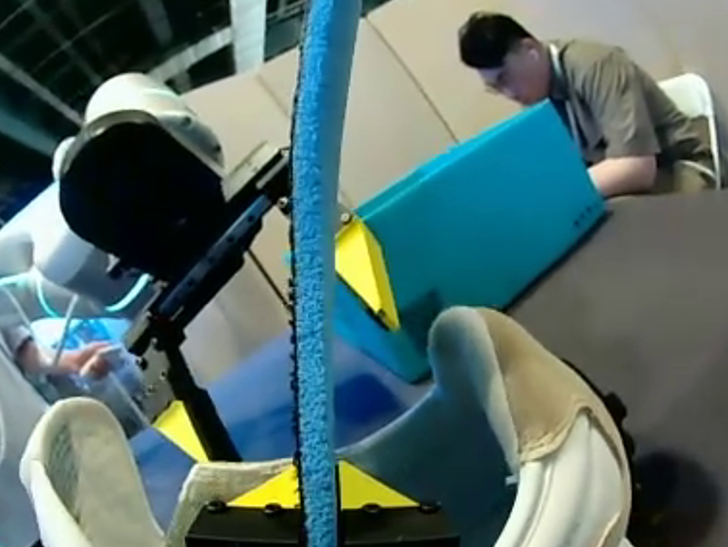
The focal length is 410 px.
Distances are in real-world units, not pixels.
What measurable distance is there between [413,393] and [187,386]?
20.7cm

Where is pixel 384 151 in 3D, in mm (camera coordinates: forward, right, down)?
(2291, 126, -712)

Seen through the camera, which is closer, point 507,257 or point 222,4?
point 507,257

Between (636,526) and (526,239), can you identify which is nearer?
(636,526)

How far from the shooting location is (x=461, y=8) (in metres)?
2.19

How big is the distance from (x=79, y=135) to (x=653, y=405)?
31.0cm

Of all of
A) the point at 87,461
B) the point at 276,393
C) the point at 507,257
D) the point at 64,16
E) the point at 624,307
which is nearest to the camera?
the point at 87,461

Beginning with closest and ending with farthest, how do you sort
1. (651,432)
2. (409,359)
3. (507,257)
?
(651,432)
(409,359)
(507,257)

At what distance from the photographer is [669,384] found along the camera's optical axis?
16.7 cm

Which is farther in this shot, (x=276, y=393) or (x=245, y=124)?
(x=245, y=124)

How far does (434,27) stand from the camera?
7.318ft

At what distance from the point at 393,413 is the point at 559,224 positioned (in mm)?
251

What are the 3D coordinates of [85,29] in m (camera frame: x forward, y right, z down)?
(3.133, -2.964, -2.865)

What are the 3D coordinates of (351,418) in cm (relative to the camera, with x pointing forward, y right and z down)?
(34.4, -1.0, 12.9)

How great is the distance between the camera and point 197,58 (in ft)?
15.23

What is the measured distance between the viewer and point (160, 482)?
447mm

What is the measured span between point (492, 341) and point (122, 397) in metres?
2.18

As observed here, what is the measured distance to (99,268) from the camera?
11.84 inches

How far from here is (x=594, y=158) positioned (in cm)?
96.2

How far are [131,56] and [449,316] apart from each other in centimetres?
570.4

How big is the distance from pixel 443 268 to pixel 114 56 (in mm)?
5468

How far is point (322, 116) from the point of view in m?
0.07

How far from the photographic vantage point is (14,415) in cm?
58.7
